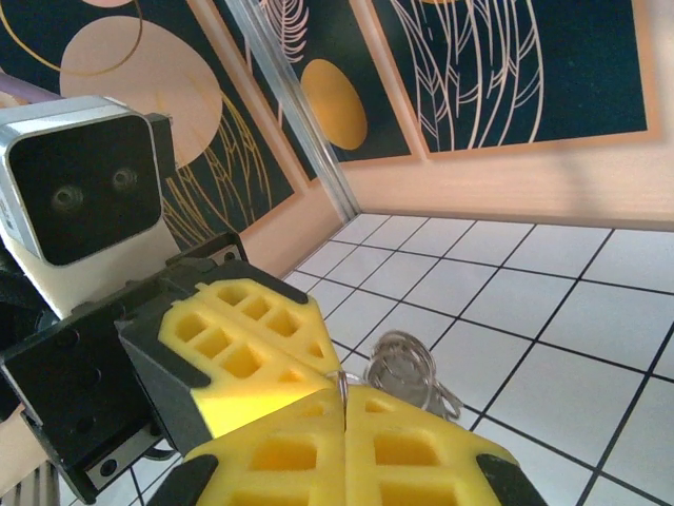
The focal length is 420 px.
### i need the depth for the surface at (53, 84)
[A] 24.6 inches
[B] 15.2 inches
A

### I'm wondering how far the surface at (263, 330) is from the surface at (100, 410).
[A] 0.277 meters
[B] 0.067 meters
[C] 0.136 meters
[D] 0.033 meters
B

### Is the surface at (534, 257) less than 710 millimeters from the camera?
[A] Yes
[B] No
A

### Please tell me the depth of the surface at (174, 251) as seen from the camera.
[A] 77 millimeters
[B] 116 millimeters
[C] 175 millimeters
C

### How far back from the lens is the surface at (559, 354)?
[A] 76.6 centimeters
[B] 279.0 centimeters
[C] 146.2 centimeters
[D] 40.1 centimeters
D

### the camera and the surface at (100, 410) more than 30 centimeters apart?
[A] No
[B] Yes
A

